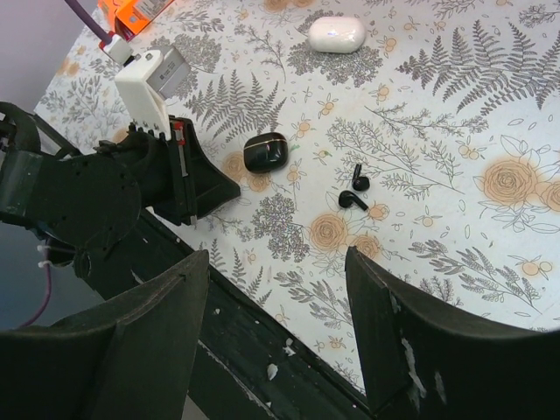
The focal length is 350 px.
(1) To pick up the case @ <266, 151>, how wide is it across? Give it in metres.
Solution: 0.053 m
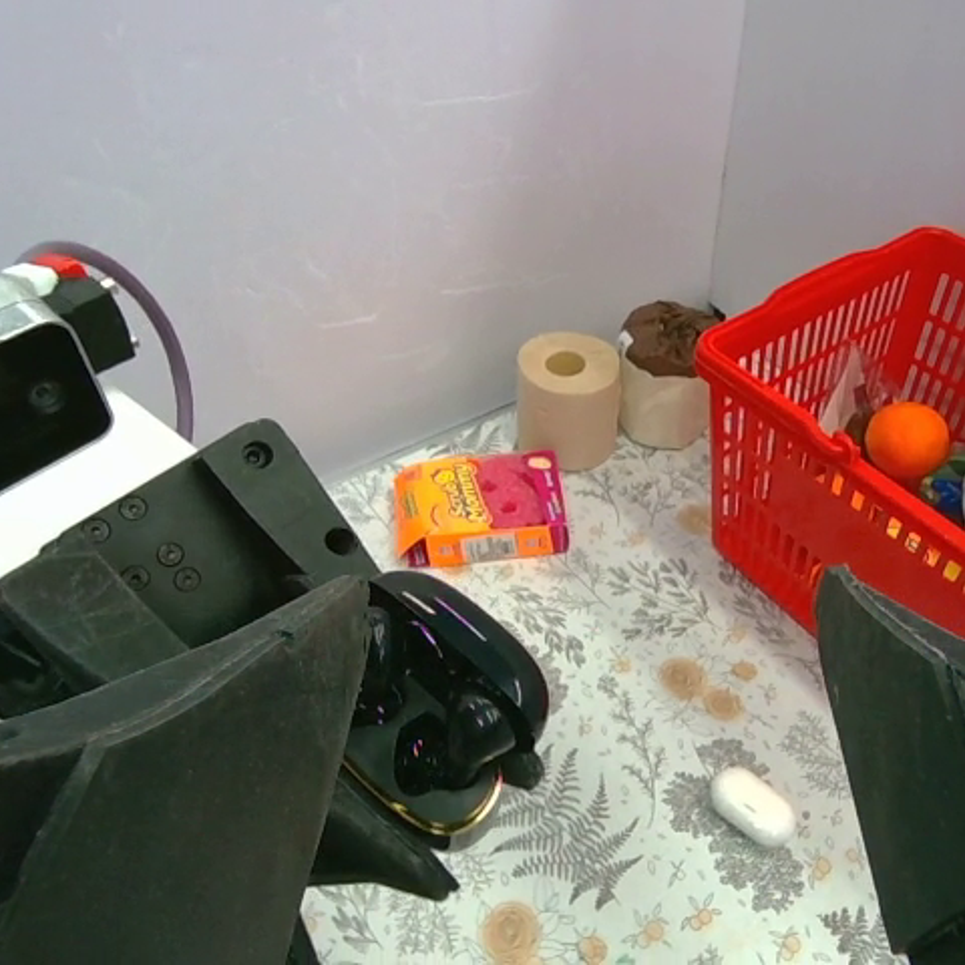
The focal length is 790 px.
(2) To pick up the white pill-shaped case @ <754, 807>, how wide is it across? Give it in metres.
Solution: 0.039 m
